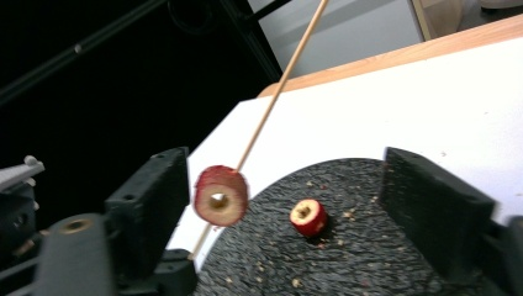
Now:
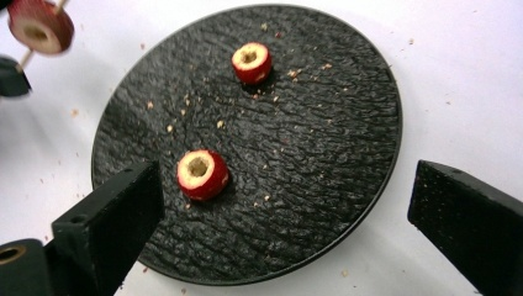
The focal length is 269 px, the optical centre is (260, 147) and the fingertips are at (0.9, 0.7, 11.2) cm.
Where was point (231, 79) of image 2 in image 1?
[294, 236]
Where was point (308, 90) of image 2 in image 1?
[368, 225]
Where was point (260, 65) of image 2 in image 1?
[316, 216]
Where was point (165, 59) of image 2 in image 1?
[235, 235]
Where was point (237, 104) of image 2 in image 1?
[306, 258]
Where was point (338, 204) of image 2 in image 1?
out of view
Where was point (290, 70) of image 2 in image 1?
[344, 212]
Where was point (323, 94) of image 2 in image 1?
[383, 224]
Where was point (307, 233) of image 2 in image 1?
out of view
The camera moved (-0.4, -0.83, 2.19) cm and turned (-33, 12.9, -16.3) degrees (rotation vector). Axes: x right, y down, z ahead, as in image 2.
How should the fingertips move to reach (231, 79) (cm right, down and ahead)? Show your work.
Same point in image 1: (294, 236)
Lens distortion: small
With the camera's turn undone = (294, 236) rotated by (33, -12.9, 16.3) degrees = (229, 75)
Shift in y = 75 - 79 = -4 px, too small to triangulate
Depth ≈ 21.0 cm
Right of the camera = (x - centre x) * depth / focal length = (231 - 260) * 21.0 / 269 = -2.3 cm
Down from the camera = (y - centre y) * depth / focal length = (79 - 147) * 21.0 / 269 = -5.3 cm
Offset = (right, down, depth) - fingertips = (-2.3, -5.3, 21.0) - (0.9, 0.7, 11.2) = (-3.2, -6.0, 9.8) cm
Is that point where the fingertips would close? no
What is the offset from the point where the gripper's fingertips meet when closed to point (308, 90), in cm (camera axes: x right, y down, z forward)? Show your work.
Same point in image 1: (368, 225)
Lens distortion: small
With the camera's turn undone = (368, 225) rotated by (33, -12.9, 16.3) degrees = (298, 84)
Shift in x = 298 - 308 = -10 px
Pixels from centre = 298 - 260 = 38 px
Depth = (focal length * move right - pixels from centre * move ahead) / shift = (269 * (-0.4) - 38 * 2.19) / (-10) = (-107.6 - 83.22) / (-10) = -190.82 / (-10) = 19.1 cm
Right of the camera = (x - centre x) * depth / focal length = (308 - 260) * 19.1 / 269 = 3.4 cm
Down from the camera = (y - centre y) * depth / focal length = (90 - 147) * 19.1 / 269 = -4.0 cm
Offset = (right, down, depth) - fingertips = (3.4, -4.0, 19.1) - (0.9, 0.7, 11.2) = (2.5, -4.7, 7.9) cm
Is that point where the fingertips would close? no
